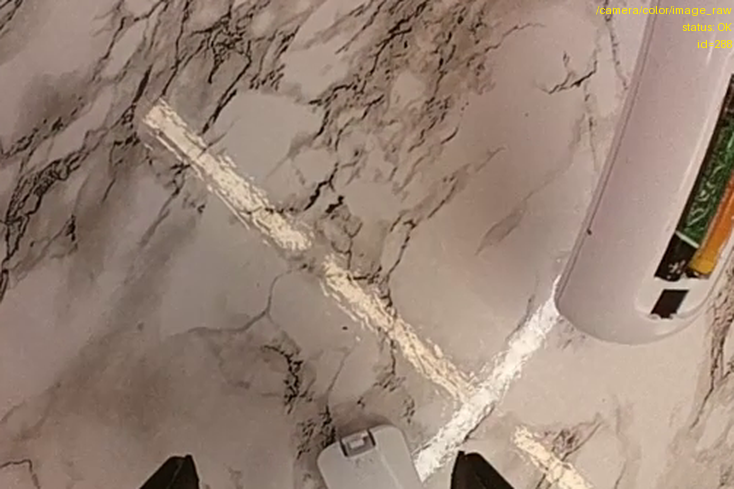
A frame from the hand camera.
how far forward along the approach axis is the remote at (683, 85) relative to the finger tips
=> 0.5 inches
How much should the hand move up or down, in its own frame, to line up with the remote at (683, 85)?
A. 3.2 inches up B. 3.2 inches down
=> A
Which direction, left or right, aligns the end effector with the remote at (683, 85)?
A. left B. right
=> B
